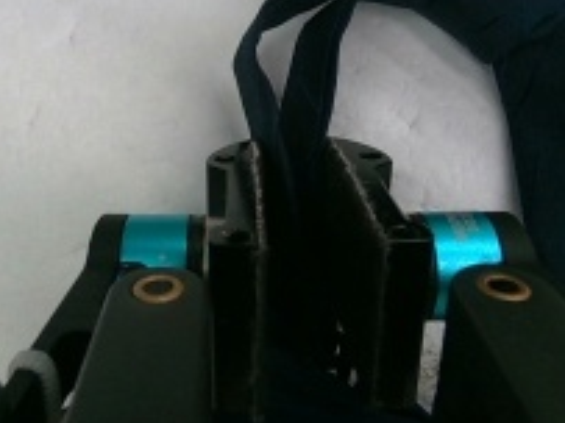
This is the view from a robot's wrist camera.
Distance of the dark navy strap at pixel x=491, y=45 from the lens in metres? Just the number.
0.115
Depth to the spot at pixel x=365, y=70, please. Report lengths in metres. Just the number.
0.118
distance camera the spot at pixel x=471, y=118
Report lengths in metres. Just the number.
0.118
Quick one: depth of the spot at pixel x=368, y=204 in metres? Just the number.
0.080
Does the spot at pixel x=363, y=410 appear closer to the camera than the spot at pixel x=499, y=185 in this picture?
yes
